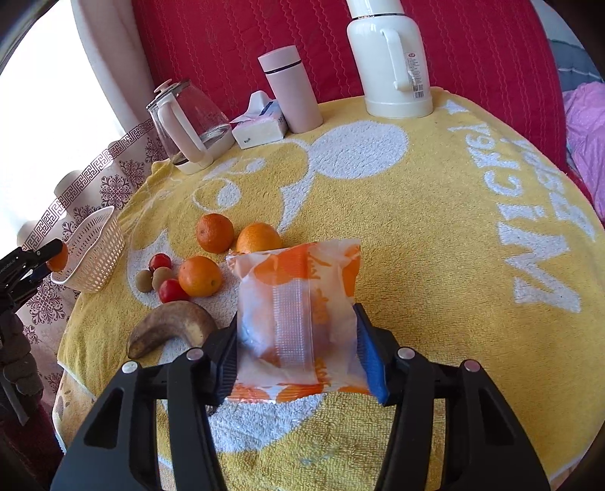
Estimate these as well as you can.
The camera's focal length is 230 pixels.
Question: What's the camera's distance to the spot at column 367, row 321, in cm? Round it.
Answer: Looks like 10 centimetres.

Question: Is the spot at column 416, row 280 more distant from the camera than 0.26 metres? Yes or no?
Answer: no

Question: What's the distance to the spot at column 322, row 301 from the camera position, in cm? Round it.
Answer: Somewhere near 10 centimetres.

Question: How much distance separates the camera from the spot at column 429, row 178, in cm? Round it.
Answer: The depth is 20 centimetres.

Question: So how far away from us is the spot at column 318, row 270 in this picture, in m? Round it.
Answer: 0.10 metres.

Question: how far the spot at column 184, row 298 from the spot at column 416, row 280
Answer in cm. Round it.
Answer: Looks like 19 centimetres.

